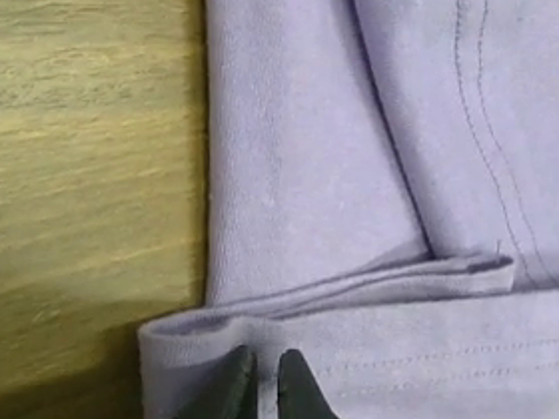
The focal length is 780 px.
Can you tell how much farther the camera is from the point at (340, 330) than from the point at (272, 378) in meters? No need to be exact.
0.04m
Compute the depth of the point at (92, 318) in camera coordinates. (Unit: meters) No need to be exact.
0.13m
Please tell me the depth of the point at (274, 338) as seen from the camera. (Unit: meters) No need to be exact.
0.15m
